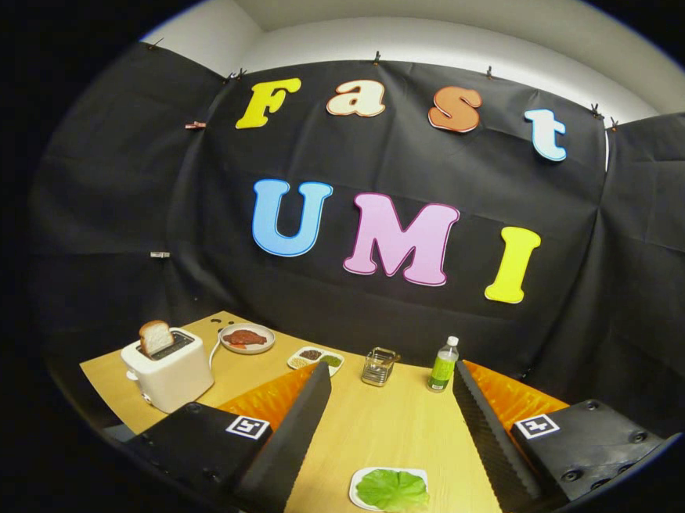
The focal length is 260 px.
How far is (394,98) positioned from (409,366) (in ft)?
3.61

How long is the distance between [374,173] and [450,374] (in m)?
0.76

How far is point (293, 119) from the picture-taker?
0.90m

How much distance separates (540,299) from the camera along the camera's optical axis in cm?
67.6

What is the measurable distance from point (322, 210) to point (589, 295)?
102.5 centimetres

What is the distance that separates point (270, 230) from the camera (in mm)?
947

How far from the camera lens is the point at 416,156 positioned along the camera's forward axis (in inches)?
30.42

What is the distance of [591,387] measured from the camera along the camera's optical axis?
0.45 meters

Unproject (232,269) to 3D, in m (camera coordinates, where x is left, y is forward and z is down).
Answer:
(0.468, 1.018, 0.059)

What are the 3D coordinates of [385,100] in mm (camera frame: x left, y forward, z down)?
(-123, 789, -675)

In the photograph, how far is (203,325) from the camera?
862 millimetres

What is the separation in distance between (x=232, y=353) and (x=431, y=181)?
2.983 feet

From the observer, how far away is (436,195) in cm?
76.4

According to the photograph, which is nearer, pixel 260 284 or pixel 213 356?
pixel 213 356

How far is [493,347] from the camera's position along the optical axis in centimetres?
73.7

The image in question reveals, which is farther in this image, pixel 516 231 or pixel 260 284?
pixel 260 284
